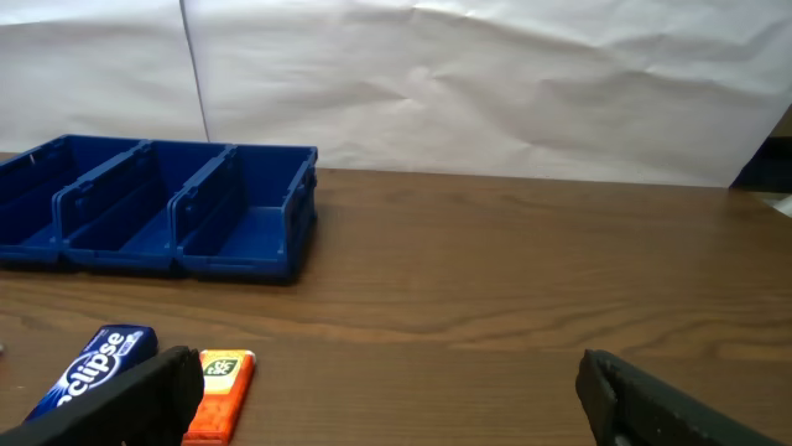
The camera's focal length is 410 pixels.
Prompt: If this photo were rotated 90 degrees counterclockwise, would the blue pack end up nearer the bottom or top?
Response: Bottom

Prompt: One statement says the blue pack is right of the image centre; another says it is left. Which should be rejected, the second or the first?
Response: The first

